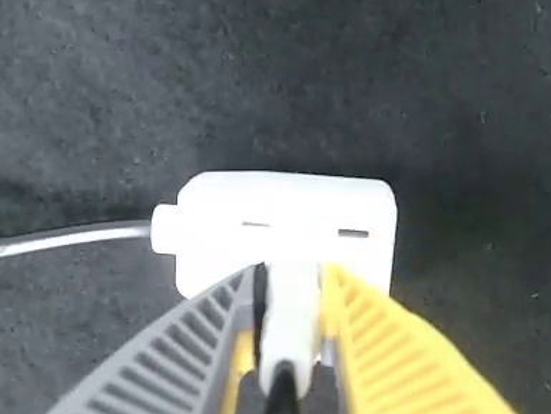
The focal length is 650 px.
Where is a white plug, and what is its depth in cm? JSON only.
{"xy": [232, 219], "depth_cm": 14.7}
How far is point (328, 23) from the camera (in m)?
0.148
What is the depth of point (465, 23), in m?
0.146
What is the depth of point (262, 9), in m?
0.148
